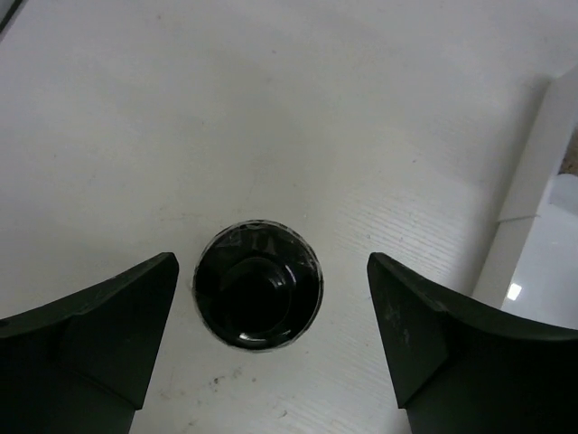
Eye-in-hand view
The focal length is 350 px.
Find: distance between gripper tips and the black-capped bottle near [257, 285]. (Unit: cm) The black-capped bottle near [257, 285] sits 1.5 cm from the gripper's fingertips.
